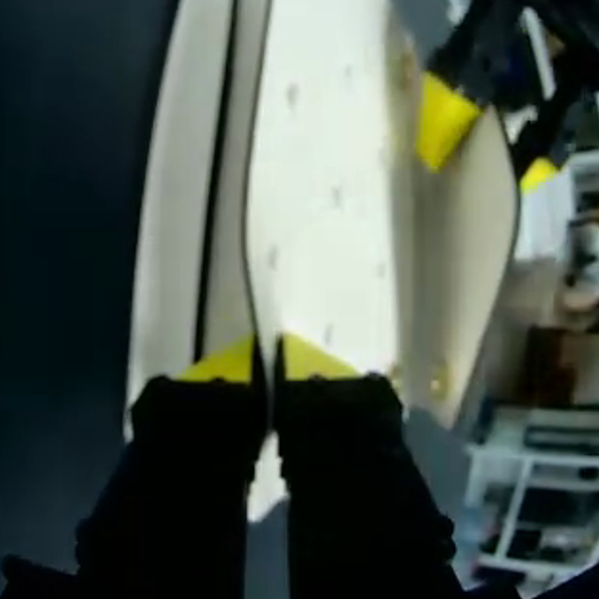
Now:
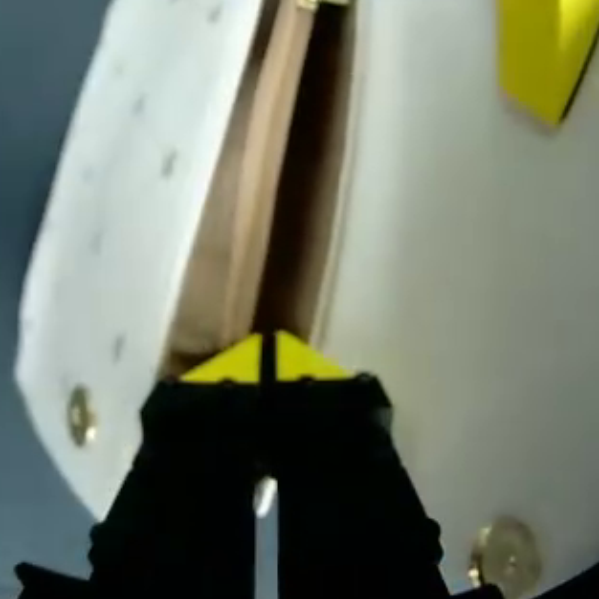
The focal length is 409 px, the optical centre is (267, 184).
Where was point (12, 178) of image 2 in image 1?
[90, 192]
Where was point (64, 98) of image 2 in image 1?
[148, 77]
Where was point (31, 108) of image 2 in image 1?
[107, 89]
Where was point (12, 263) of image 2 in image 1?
[103, 318]
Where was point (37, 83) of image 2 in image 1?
[111, 54]
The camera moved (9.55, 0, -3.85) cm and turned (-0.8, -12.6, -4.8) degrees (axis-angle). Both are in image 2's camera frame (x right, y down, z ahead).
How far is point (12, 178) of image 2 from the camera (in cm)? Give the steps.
In image 1: (90, 192)
Lens distortion: too large to triangulate
Depth ≈ 17.2 cm
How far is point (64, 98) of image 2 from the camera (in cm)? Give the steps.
In image 1: (148, 77)
Lens distortion: too large to triangulate
Depth ≈ 18.7 cm
